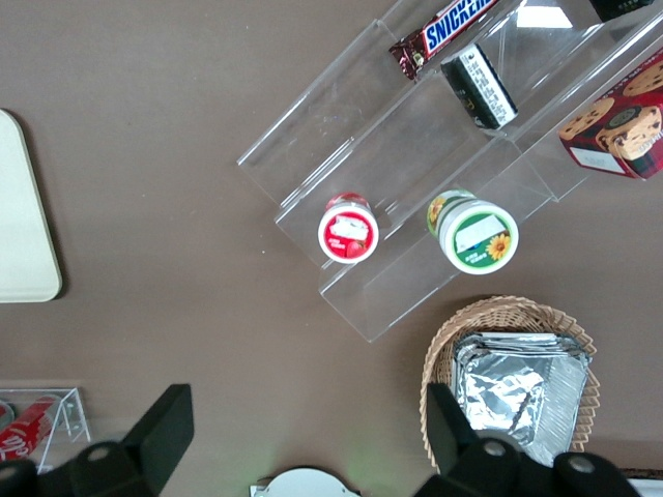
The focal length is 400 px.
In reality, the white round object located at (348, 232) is 5.4cm wide.
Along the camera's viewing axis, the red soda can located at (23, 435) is 55.0cm out.
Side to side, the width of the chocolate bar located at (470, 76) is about 3.6cm.
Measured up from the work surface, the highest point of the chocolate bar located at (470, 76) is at 14.6cm.
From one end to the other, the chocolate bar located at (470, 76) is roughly 7.4cm.
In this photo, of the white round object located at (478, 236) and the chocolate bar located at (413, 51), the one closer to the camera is the white round object.
